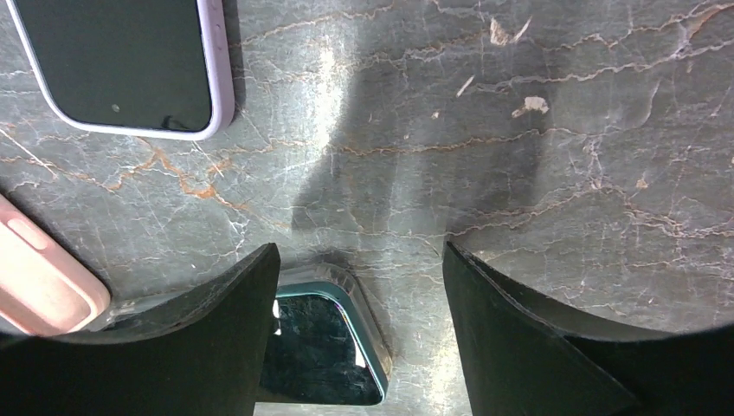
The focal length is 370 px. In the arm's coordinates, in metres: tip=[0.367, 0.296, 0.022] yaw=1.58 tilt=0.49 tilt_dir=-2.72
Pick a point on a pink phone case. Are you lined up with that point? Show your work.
Pink phone case: pixel (54, 296)
Where the gripper would land: (365, 240)
Error right in the picture ≈ -0.186 m
Error up in the picture ≈ -0.058 m
Picture right, in the arm's axes = (cos(yaw), sin(yaw)) = (cos(1.58), sin(1.58)) = (-0.009, 1.000)
Picture up, in the arm's axes = (-sin(yaw), cos(yaw)) = (-1.000, -0.009)
Move = error right · picture right + error up · picture up = -0.186 · (-0.009, 1.000) + (-0.058) · (-1.000, -0.009) = (0.060, -0.185) m
Target = tip + move = (0.367, 0.296) + (0.060, -0.185) = (0.427, 0.111) m
Length of the move = √(0.060² + (-0.185)²) = 0.194 m
Lined up (within 0.02 m)? 0.194 ≥ 0.02, so no
